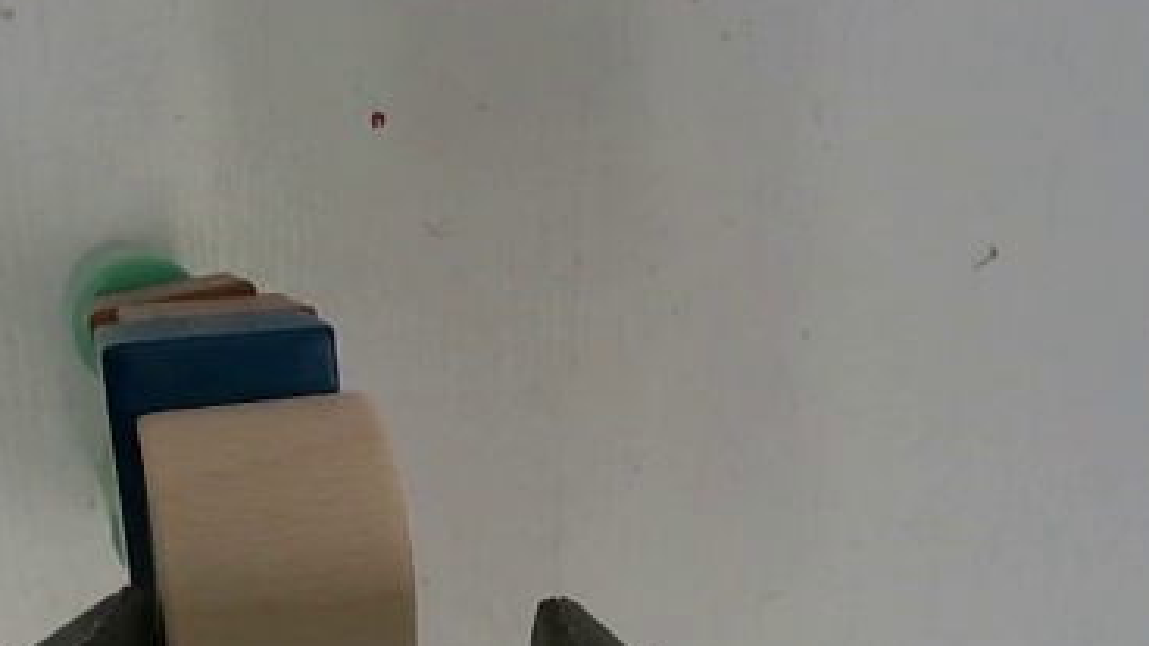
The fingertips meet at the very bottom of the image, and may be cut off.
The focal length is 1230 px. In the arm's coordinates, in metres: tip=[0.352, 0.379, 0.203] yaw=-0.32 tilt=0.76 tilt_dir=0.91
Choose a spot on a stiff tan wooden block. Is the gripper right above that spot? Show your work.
Stiff tan wooden block: at (279, 510)
Where the gripper would land: (342, 619)
Gap right in the picture ≈ -0.008 m
Gap up in the picture ≈ 0.015 m
Picture right, in the arm's axes = (cos(yaw), sin(yaw)) = (cos(-0.32), sin(-0.32)) = (0.949, -0.315)
Picture up, in the arm's axes = (-sin(yaw), cos(yaw)) = (0.315, 0.949)
Move = gap right × picture right + gap up × picture up = -0.008 × (0.949, -0.315) + 0.015 × (0.315, 0.949) = (-0.003, 0.017) m
Target = tip + move = (0.352, 0.379) + (-0.003, 0.017) = (0.349, 0.396) m
Length of the move = √((-0.003)² + 0.017²) = 0.017 m
Lined up (within 0.02 m)? 0.017 < 0.02, so yes
